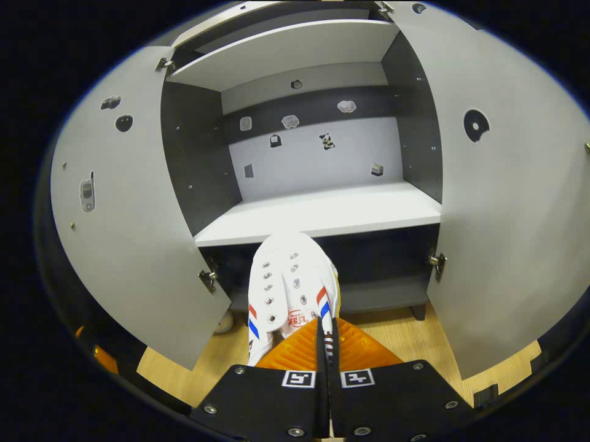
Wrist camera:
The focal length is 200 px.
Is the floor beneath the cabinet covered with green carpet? No, it is not.
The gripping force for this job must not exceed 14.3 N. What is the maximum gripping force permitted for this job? The maximum permitted gripping force is 14.3 N.
Estimate depth: the spot at (226, 322). Reply in plain English. In camera coordinates, the spot at (226, 322) has a depth of 48.6 cm.
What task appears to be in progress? Placing a shoe in a cabinet.
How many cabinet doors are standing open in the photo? Two cabinet doors are standing open.
Compute the depth of the white shoe at (291, 285) in camera coordinates. Reply in plain English. Along the camera's viewing axis, the white shoe at (291, 285) is 15.8 cm out.
